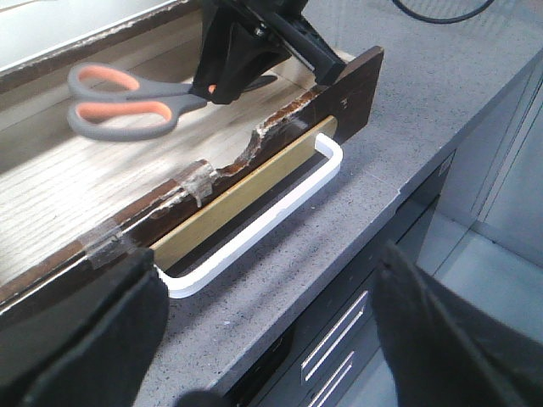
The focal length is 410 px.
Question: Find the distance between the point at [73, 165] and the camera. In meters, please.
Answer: about 0.344 m

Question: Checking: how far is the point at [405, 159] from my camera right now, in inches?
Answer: about 19.7 in

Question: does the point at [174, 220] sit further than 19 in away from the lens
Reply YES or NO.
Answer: NO

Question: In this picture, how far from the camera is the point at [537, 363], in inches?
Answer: about 2.6 in

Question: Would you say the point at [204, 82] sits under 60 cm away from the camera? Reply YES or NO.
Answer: YES

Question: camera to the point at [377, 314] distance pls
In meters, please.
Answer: about 0.113 m

